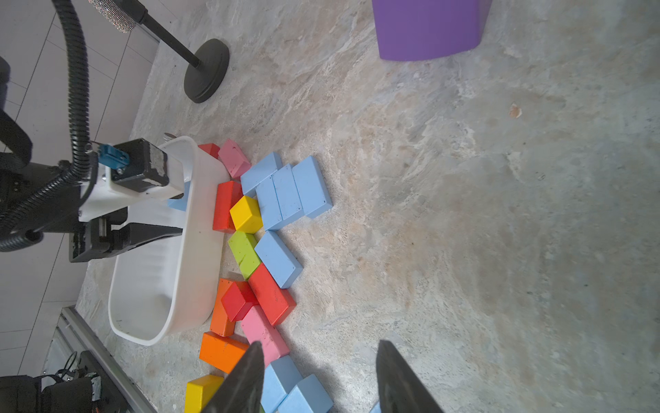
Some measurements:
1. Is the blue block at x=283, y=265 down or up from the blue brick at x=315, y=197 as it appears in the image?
down
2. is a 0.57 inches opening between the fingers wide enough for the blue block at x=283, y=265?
no
